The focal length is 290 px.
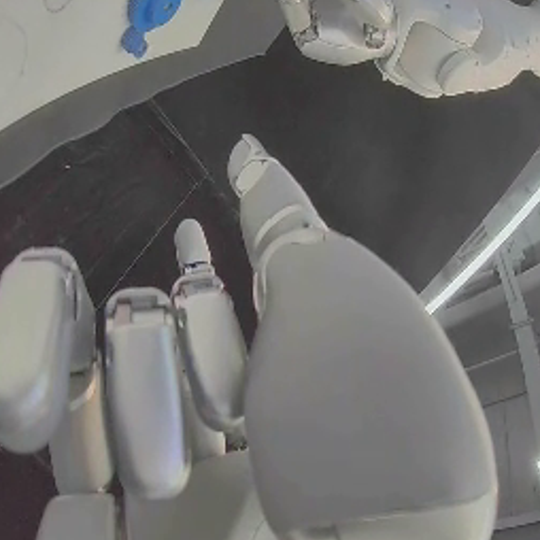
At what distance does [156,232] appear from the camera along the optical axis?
2.564 ft

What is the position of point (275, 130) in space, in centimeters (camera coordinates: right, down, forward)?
(1.8, -37.7, 92.1)

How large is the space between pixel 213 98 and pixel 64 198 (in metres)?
0.514

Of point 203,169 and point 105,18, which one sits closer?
point 105,18

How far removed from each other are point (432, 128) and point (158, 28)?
0.998 m

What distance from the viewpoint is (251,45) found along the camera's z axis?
57.2 cm

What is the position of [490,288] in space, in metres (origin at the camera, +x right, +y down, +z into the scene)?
(2.066, 0.126, 2.207)

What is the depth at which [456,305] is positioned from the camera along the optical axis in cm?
239.1

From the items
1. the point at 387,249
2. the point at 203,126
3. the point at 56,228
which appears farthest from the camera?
the point at 387,249

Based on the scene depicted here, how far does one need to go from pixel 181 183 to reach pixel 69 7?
0.717 m

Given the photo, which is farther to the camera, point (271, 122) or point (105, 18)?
point (271, 122)

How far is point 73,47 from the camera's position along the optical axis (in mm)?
170

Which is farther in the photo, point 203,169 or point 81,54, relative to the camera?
point 203,169

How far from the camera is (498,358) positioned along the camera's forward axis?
2.031 metres

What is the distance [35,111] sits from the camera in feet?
0.599

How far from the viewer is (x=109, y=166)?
2.262 feet

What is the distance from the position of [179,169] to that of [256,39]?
404 millimetres

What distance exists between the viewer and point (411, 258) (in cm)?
115.9

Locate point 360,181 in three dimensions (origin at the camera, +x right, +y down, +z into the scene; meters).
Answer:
(0.335, -0.263, 1.010)

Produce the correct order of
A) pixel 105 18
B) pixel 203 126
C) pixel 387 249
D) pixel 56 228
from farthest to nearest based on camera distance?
pixel 387 249, pixel 203 126, pixel 56 228, pixel 105 18

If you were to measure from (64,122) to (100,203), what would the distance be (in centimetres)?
50.5

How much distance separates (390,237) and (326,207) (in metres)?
0.300

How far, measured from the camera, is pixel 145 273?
75.6cm
